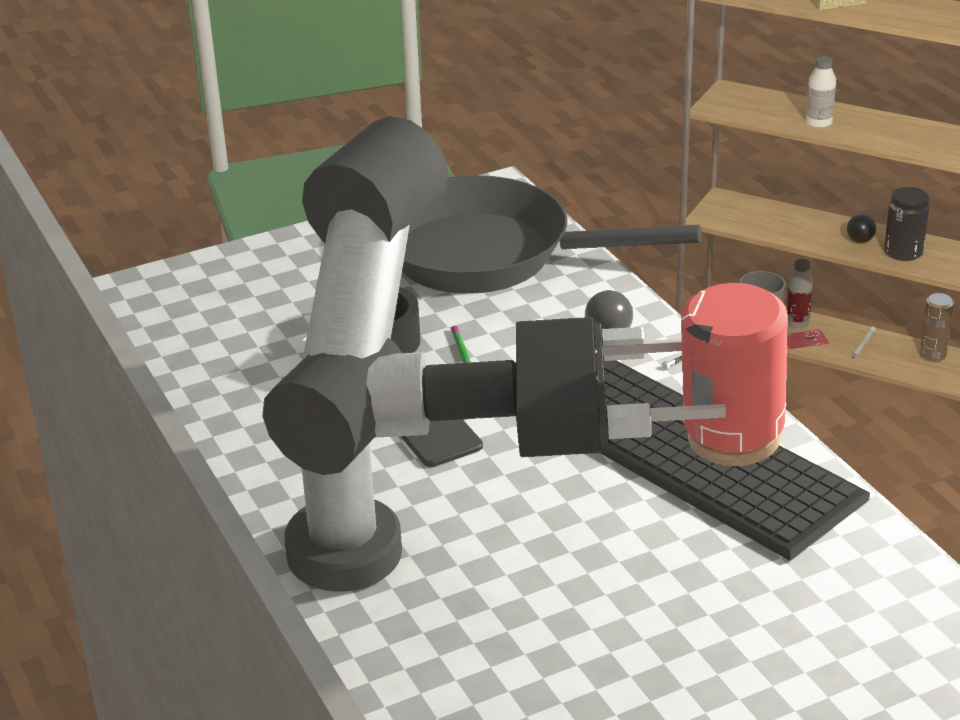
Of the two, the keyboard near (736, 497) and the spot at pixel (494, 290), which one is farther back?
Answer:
the spot at pixel (494, 290)
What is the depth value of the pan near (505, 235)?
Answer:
7.4 ft
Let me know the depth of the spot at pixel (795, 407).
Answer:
11.4 ft
